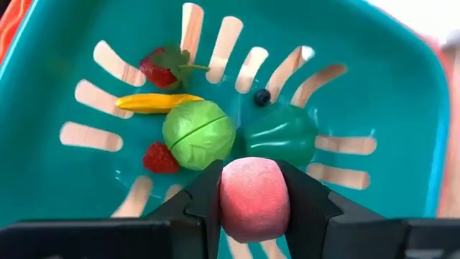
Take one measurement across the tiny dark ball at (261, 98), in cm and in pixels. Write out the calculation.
Physical span: about 1.5 cm
Opposite edges: (261, 88), (261, 106)
Span in the image = 106 - 88 = 18 px
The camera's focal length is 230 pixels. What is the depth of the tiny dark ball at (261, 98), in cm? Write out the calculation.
Distance = focal length * physical span / span in the image = 230 * 1.5 / 18 = 19.2 cm
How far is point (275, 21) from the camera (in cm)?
13.9
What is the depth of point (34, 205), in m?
0.11
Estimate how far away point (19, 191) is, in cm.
10.8
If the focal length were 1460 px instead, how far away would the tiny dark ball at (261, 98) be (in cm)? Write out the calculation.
Distance = focal length * physical span / span in the image = 1460 * 1.5 / 18 = 121.7 cm
